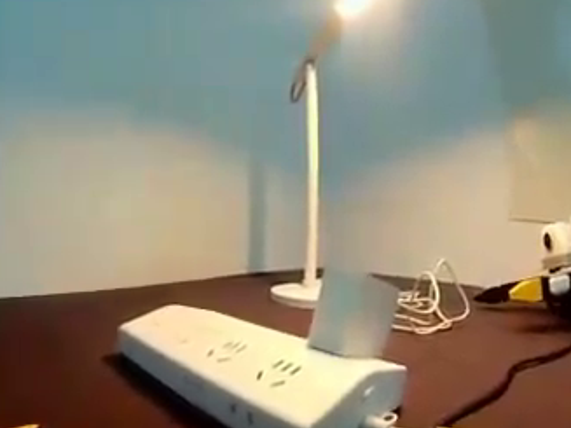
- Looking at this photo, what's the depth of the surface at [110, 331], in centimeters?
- ~33 cm.
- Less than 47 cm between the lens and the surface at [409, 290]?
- Nope.
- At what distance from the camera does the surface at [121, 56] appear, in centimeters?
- ~59 cm.
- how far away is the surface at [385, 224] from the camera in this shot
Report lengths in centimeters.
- ~91 cm.
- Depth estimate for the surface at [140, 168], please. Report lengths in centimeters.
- ~62 cm.
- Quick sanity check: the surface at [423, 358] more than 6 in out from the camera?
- Yep.
